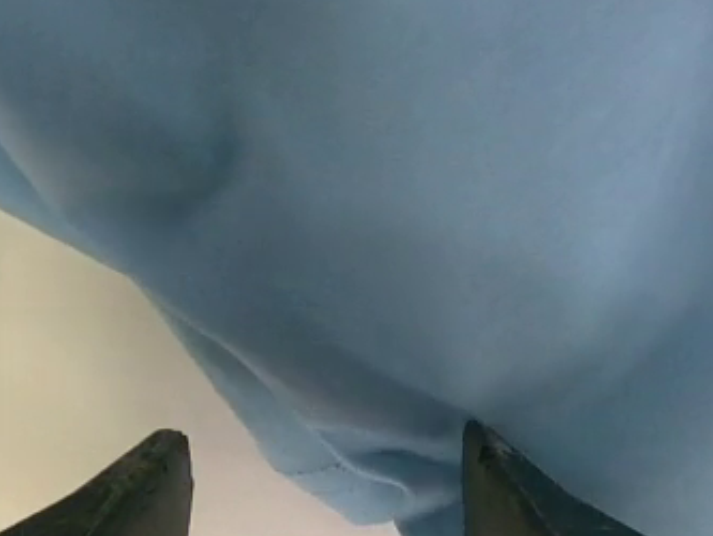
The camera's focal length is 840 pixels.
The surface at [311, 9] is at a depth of 123 mm.
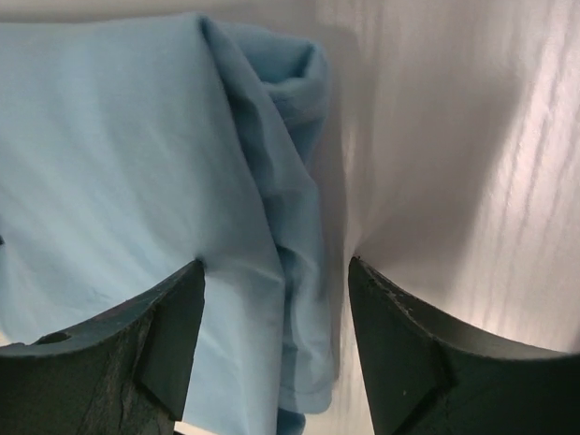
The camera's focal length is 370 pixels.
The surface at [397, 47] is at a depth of 103 mm.
